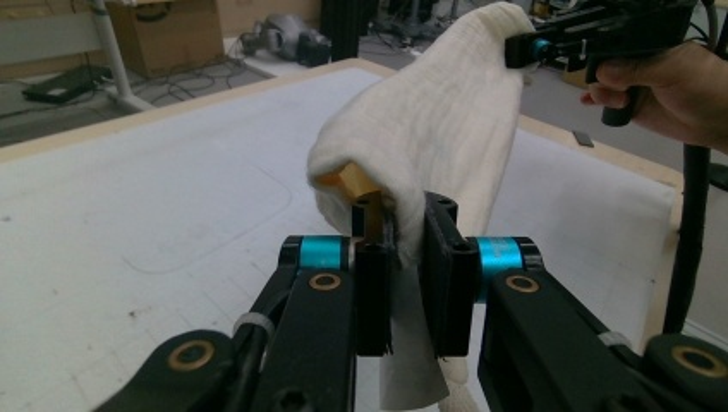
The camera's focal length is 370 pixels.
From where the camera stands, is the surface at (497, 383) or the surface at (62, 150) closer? the surface at (497, 383)
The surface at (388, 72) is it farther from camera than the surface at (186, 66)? no
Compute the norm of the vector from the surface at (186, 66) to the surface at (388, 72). 202.0 centimetres
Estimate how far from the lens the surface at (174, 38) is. 210.5 centimetres
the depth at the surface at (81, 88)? 183.9 centimetres
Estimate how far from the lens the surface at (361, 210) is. 9.4 centimetres
